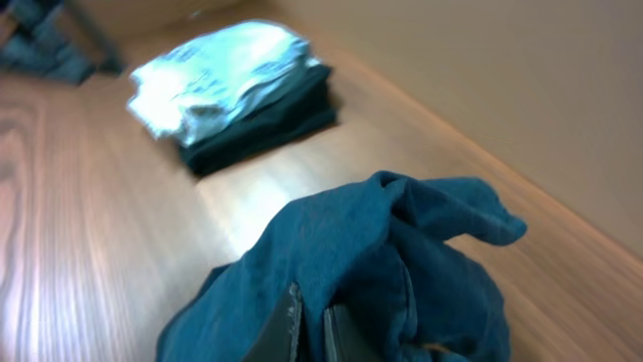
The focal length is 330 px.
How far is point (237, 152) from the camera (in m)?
0.481
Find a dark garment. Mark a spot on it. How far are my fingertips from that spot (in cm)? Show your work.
Where the fingertips would meet: pixel (317, 299), depth ≈ 9.5 cm
Dark garment: pixel (302, 114), depth ≈ 50.4 cm
Ahead = object depth − fingertip depth = 50.4 − 9.5 = 40.9 cm
Right of the fingertips ≈ -2.4 cm
Down from the fingertips ≈ -13.6 cm
Straight-line distance = √(ahead² + right² + down²) = √(40.9² + (-2.4)² + (-13.6)²) = 43.2 cm
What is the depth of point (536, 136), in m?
0.395
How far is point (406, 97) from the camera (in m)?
0.565
